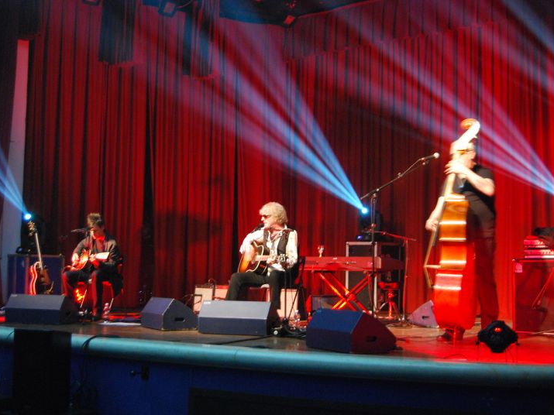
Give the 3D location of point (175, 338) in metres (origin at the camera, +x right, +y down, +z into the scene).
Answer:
(-0.66, 0.86, 4.29)

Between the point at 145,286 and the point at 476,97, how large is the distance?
5089 millimetres

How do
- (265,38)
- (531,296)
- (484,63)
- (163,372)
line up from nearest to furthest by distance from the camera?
1. (163,372)
2. (531,296)
3. (484,63)
4. (265,38)

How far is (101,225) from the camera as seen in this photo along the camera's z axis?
266 inches

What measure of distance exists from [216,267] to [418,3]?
448cm

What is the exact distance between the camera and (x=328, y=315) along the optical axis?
12.6 ft

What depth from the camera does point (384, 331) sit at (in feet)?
11.9

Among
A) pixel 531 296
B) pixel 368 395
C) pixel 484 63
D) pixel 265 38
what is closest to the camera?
pixel 368 395

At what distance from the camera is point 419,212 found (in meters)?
8.45

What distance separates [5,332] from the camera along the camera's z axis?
438cm

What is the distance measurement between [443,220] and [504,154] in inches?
157

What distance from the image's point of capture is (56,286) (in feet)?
25.5

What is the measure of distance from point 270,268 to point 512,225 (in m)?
3.43

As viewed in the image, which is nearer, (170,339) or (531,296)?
(170,339)

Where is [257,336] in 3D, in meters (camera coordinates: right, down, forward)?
(-0.13, 0.88, 4.44)

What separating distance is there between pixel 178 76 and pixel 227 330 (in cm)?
569

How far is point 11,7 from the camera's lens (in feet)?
27.9

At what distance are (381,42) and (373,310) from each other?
4.54 meters

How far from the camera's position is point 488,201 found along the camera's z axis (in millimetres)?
4430

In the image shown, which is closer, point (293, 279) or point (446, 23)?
point (293, 279)

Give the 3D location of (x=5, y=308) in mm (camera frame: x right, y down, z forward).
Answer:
(-2219, 825, 5357)

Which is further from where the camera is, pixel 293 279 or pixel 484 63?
pixel 484 63

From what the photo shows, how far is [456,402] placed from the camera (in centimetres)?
309
